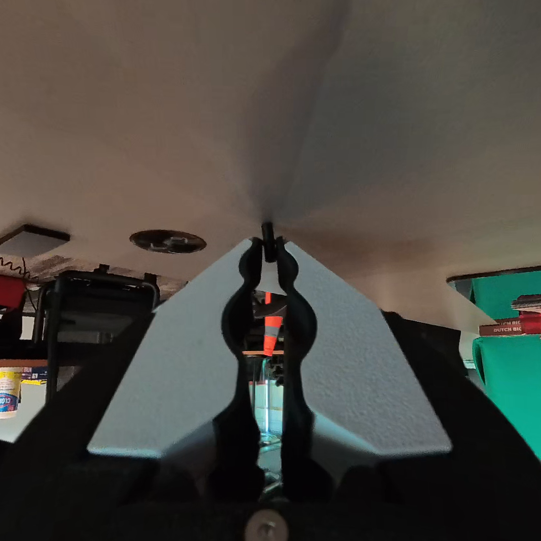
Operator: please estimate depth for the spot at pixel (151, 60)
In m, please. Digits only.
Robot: 0.072
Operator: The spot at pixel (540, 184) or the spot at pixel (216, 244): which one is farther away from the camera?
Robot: spot at pixel (216, 244)
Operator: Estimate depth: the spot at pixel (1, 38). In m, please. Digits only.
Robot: 0.067
